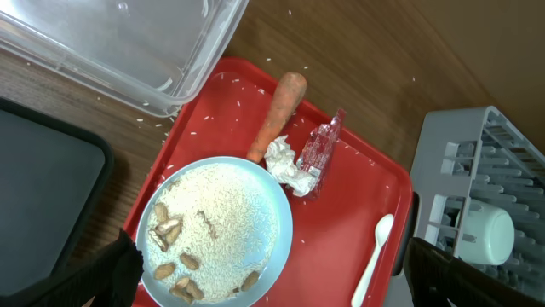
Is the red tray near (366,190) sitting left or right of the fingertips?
I'd say right.
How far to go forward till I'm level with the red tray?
Around 12.1 inches to go.
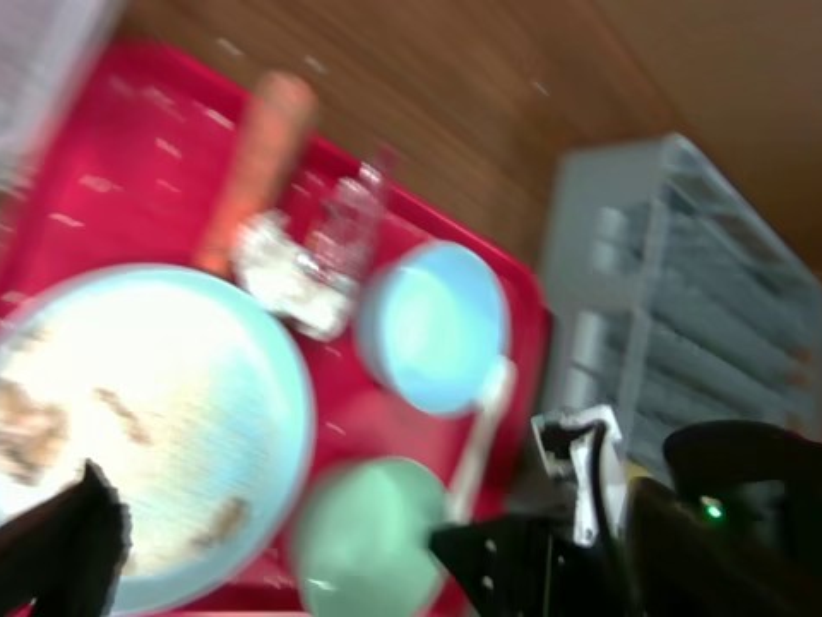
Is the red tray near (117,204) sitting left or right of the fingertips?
I'd say left.
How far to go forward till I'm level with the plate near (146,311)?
Around 7.9 inches to go.
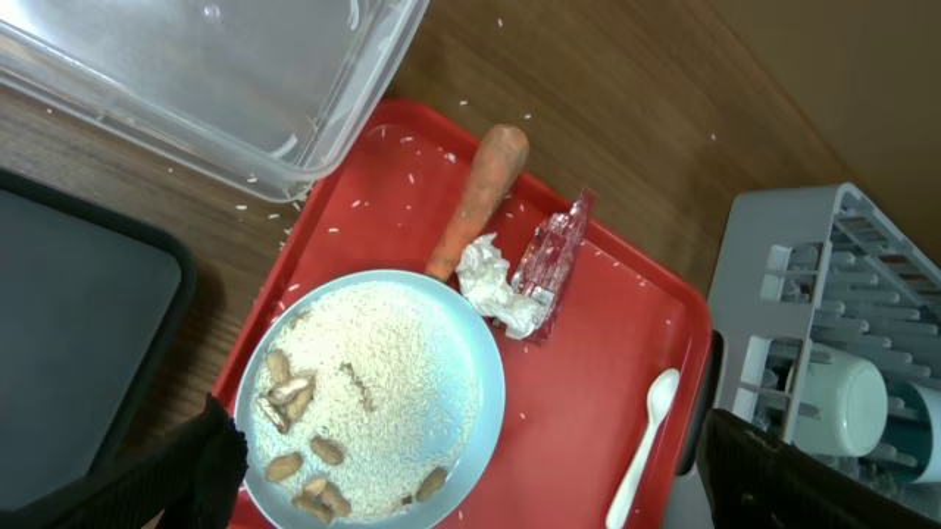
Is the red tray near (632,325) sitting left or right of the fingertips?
I'd say right.
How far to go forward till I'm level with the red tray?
Around 12.1 inches to go.
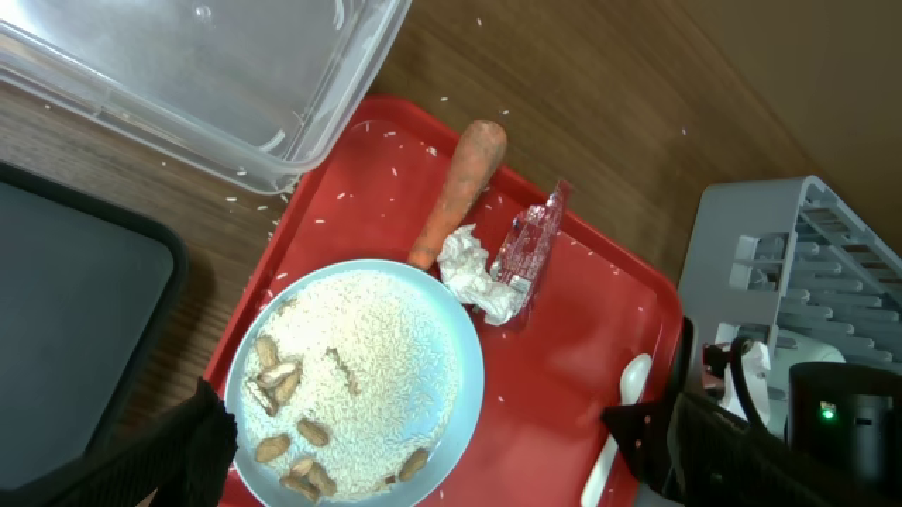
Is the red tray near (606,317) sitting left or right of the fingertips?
I'd say right.
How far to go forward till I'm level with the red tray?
Around 12.1 inches to go.
